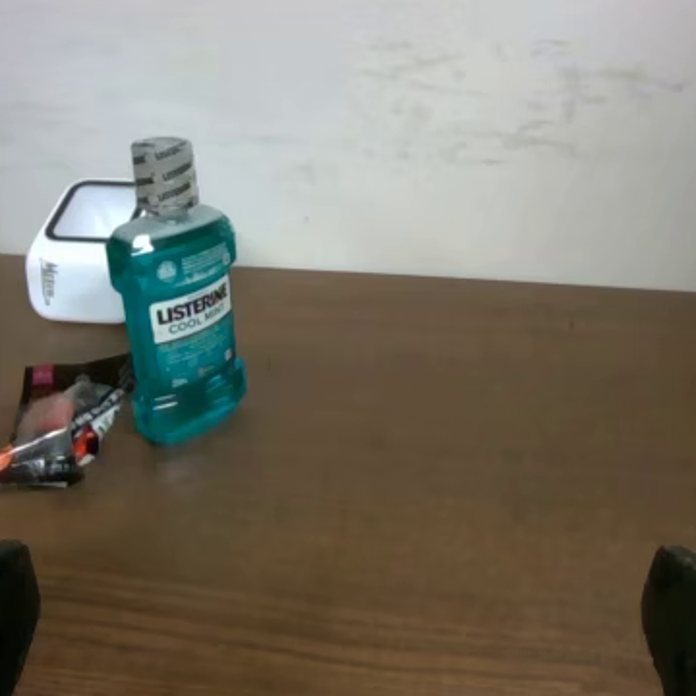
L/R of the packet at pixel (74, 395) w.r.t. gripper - Left
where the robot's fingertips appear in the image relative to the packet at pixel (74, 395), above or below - Below
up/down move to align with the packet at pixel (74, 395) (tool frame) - Down by 0.115 m
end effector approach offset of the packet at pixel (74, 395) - 0.262 m
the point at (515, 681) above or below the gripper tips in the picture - Below
